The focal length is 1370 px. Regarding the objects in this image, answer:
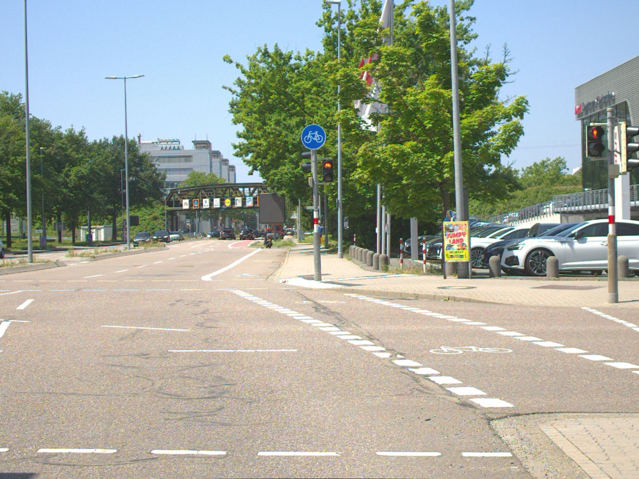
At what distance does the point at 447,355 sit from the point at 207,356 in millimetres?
2534

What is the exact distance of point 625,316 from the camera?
66.1 feet

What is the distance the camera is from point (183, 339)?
16496 mm

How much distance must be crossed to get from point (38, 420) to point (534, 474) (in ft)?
12.3

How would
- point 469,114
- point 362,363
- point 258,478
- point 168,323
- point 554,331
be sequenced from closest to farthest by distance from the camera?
1. point 258,478
2. point 362,363
3. point 554,331
4. point 168,323
5. point 469,114

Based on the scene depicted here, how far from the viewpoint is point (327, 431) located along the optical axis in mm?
9517

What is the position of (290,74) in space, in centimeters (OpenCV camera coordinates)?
(-141, -789, 6570)

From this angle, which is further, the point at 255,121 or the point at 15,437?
the point at 255,121

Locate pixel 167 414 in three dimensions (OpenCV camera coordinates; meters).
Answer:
(-1.15, 1.31, 10.31)

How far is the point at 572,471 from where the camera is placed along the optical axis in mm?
8118

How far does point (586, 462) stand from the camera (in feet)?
27.3

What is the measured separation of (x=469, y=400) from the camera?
11123 mm

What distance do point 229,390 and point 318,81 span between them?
2140 inches

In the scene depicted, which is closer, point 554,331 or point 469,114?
point 554,331

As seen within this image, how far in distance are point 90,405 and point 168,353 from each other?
4.26 m

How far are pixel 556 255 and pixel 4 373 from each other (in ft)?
70.7

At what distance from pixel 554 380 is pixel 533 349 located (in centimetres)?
276

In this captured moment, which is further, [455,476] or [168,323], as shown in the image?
[168,323]

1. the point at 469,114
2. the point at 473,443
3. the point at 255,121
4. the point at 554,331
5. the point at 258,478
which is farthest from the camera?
the point at 255,121

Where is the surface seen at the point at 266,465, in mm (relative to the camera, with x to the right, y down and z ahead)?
(-324, 1365, 8322)

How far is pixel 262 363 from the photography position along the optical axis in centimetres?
1369

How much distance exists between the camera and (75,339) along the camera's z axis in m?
16.5

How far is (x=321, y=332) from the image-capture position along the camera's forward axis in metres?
17.4
